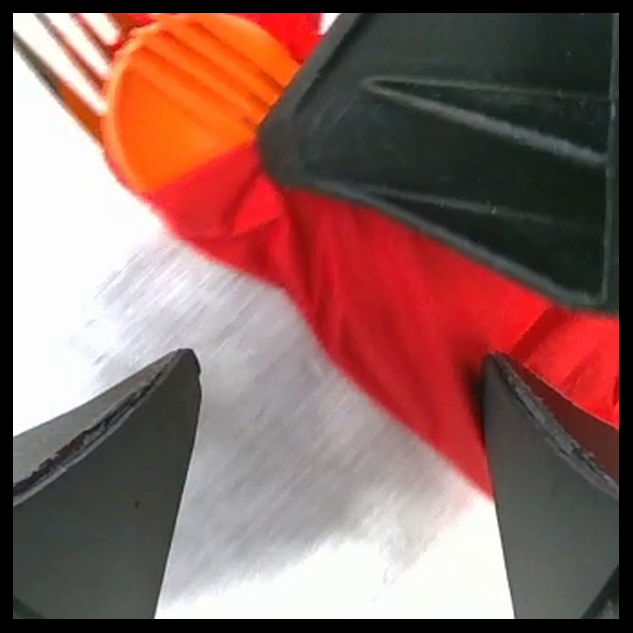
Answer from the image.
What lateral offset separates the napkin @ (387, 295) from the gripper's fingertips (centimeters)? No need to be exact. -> 1 cm right
